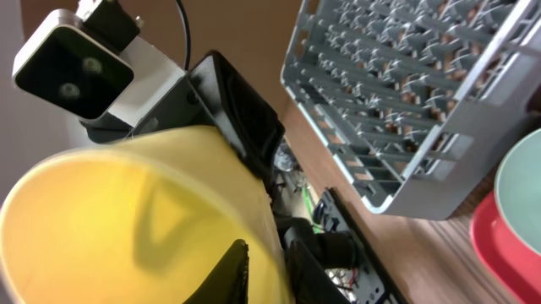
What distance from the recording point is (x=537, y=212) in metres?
0.26

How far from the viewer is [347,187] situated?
0.56 metres

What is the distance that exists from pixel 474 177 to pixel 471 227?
57mm

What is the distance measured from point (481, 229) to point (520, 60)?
0.594 feet

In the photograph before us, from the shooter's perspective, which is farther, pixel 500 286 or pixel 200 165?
pixel 500 286

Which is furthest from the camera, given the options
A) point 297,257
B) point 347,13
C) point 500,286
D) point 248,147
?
point 347,13

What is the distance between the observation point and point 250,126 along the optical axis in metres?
0.15

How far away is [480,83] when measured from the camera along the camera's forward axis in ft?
0.82

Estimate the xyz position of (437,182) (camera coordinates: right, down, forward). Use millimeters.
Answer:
(196, 37, 314)

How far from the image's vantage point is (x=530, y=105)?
0.872 feet

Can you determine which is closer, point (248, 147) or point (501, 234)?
point (248, 147)

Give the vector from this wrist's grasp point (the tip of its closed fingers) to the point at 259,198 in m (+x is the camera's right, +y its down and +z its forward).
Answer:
(-0.003, -0.016, 0.016)

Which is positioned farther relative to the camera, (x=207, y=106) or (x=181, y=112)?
(x=181, y=112)

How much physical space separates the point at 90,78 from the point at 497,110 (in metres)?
0.34

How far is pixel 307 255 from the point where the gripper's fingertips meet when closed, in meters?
0.02

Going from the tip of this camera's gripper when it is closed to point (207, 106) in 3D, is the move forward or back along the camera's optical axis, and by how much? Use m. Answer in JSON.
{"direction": "forward", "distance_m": 0.041}

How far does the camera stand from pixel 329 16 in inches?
24.07

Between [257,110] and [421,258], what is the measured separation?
36.1 cm

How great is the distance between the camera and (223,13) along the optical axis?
69.9 centimetres

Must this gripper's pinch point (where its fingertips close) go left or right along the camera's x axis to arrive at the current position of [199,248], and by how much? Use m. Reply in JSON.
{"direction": "left", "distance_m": 0.033}

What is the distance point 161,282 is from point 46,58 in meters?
0.12

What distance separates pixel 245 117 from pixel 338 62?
1.567ft

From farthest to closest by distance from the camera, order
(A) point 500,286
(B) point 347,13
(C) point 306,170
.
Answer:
1. (C) point 306,170
2. (B) point 347,13
3. (A) point 500,286

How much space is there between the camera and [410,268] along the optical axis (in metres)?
0.40

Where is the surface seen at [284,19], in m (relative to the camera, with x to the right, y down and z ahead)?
(0.044, -0.353, 0.734)

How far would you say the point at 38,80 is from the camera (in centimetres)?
13.2

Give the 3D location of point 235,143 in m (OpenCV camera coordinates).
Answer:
(-0.015, -0.003, 0.125)
